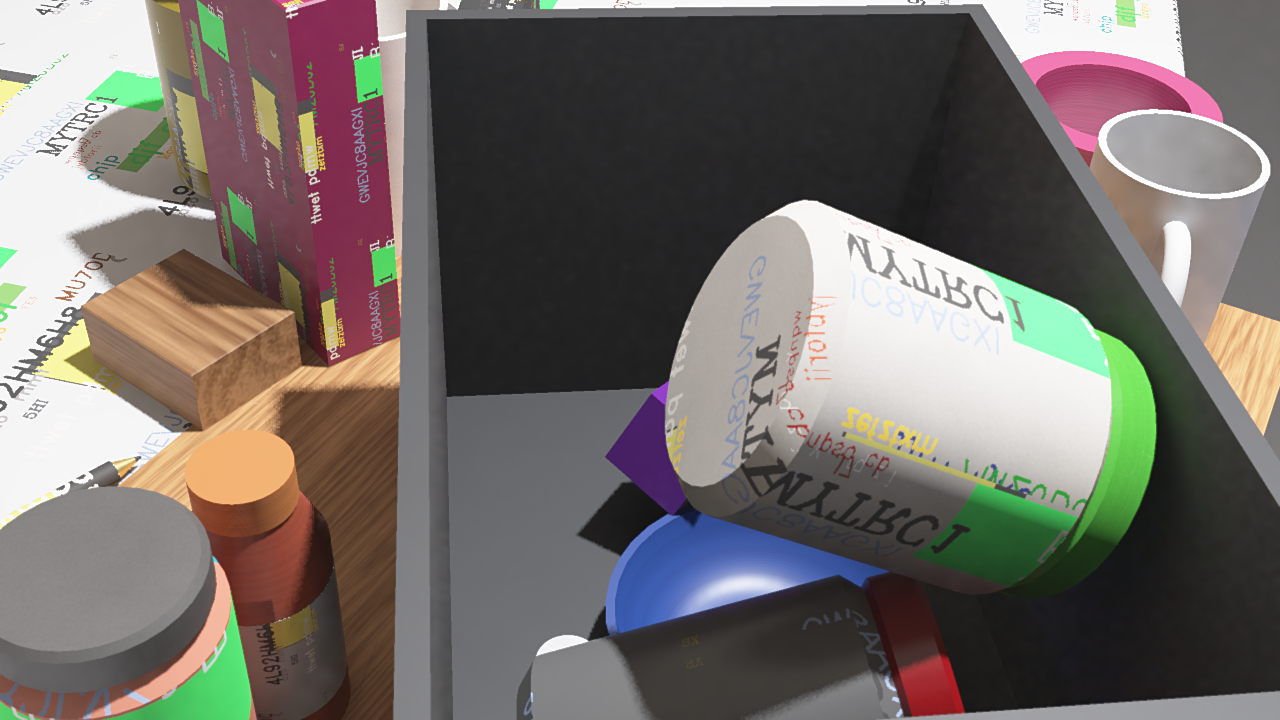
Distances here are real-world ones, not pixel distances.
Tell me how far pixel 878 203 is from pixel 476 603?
21.1 centimetres

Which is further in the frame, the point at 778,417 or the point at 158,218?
the point at 158,218

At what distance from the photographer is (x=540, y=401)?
0.586m

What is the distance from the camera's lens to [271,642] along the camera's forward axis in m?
0.422

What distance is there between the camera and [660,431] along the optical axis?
1.628 feet

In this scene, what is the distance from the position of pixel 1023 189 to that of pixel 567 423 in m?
0.207

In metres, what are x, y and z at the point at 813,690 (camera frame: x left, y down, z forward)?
(-0.044, 0.084, 0.365)

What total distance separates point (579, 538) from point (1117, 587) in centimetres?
20.0

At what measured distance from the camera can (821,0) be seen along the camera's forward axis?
2.907 feet

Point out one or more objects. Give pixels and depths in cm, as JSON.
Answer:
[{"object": "block", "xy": [192, 337], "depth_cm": 56.6}, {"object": "jar", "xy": [906, 410], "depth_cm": 33.0}]

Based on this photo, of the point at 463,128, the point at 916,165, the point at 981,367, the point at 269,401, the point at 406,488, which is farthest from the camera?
the point at 269,401

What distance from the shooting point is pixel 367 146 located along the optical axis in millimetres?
551

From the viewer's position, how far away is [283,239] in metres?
0.584

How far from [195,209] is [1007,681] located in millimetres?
428

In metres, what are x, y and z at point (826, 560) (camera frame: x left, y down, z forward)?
(-0.066, 0.071, 0.508)

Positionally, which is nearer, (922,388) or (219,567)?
(922,388)

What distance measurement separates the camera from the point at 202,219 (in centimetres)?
67.8

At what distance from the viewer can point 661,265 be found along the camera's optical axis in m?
0.555
